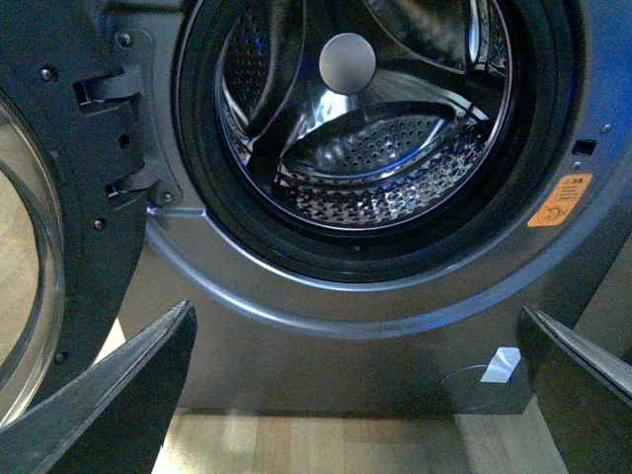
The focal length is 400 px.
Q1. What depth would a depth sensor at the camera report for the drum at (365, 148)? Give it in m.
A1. About 0.784 metres.

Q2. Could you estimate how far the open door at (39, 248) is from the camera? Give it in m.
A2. About 0.255 metres.

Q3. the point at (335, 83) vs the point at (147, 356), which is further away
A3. The point at (335, 83).

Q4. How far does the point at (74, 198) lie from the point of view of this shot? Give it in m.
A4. About 0.301 metres.

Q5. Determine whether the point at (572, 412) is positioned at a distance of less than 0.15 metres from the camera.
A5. Yes.

